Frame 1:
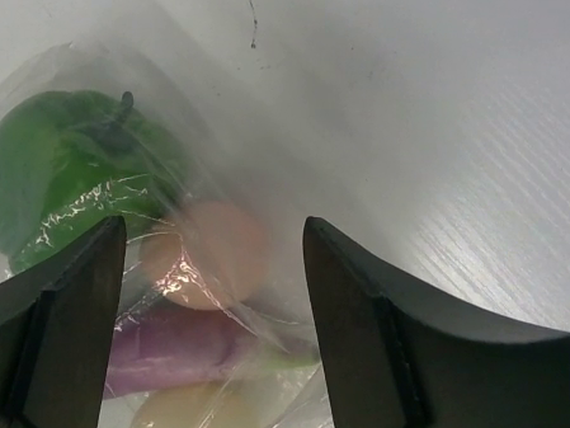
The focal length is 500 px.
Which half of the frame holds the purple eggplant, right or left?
Left.
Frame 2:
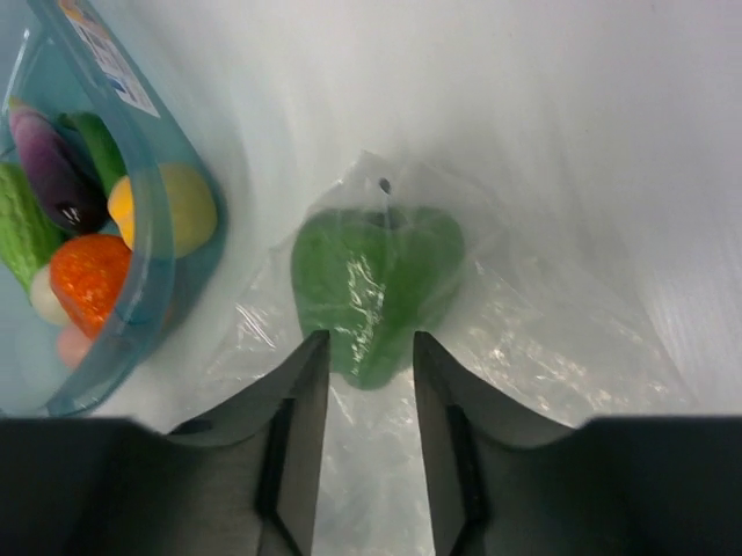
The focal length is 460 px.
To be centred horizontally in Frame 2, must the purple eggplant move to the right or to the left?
Right.
